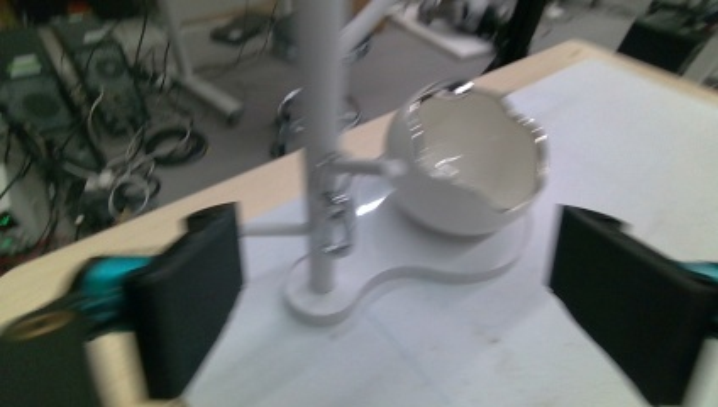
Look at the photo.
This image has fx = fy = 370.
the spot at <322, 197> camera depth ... 20 cm
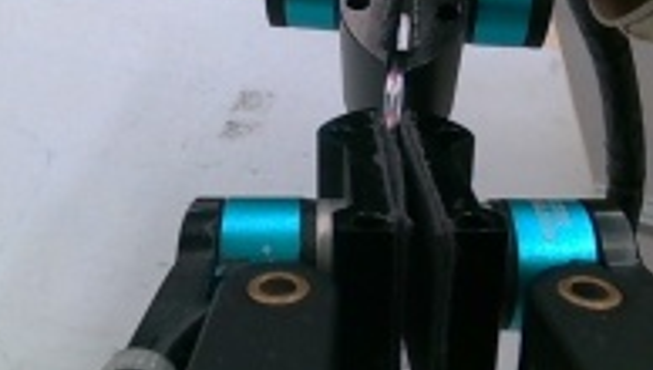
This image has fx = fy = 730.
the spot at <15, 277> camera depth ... 34 cm
